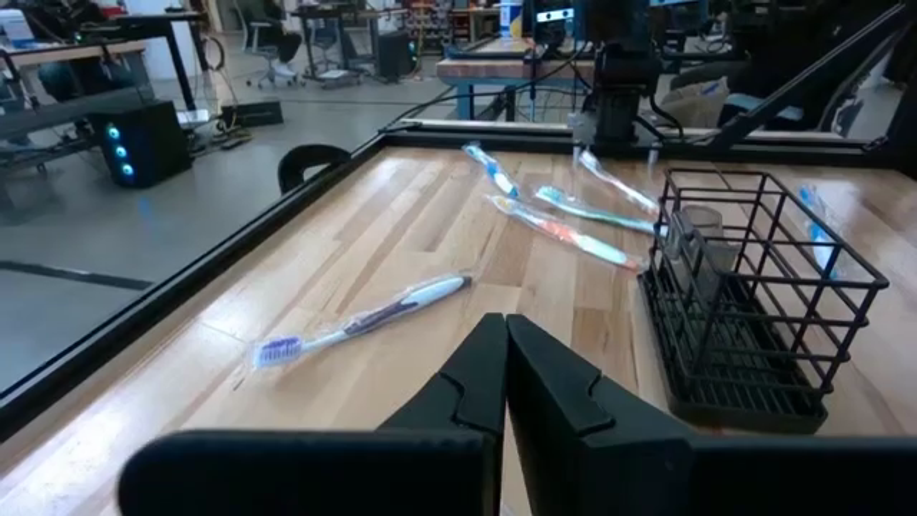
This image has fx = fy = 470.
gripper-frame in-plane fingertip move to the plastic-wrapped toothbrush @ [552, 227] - right by 84 millimetres; down by 78 millimetres
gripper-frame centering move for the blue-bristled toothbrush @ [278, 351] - left by 136 millimetres; down by 111 millimetres
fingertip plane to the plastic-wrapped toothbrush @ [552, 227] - 377 millimetres
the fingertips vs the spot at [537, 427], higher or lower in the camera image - higher
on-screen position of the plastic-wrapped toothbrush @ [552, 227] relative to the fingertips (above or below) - above
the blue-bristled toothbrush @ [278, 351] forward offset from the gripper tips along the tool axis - 180 millimetres
